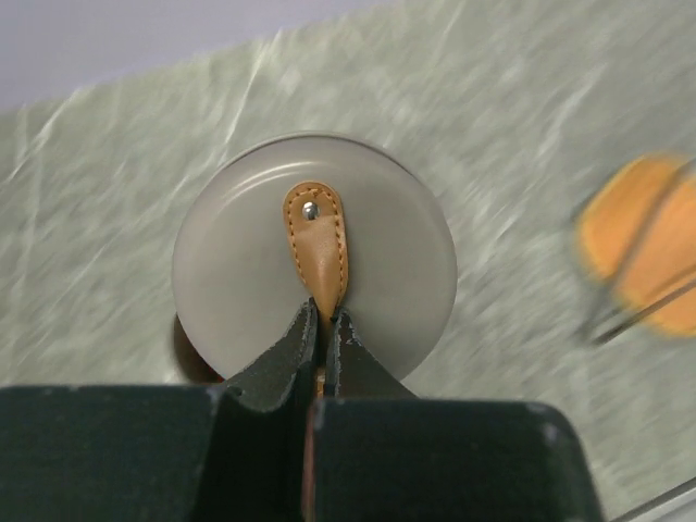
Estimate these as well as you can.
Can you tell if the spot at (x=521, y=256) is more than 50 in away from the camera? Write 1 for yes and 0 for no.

0

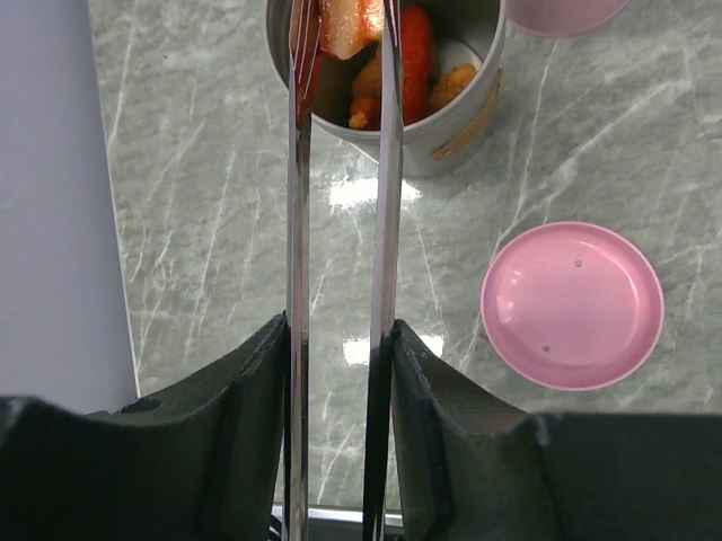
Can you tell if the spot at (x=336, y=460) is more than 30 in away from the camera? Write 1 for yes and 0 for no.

0

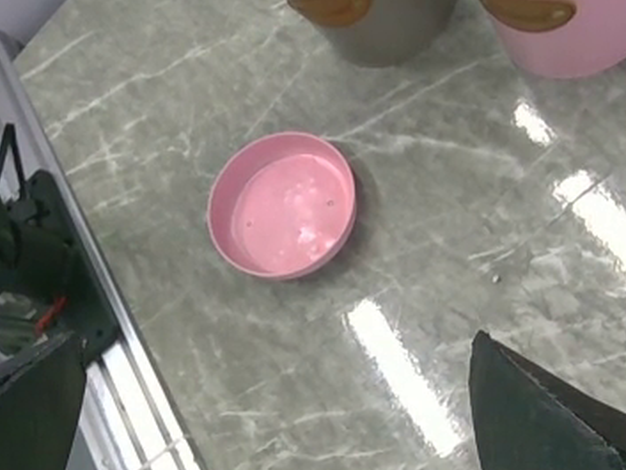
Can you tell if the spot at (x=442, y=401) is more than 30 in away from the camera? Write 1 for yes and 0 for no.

0

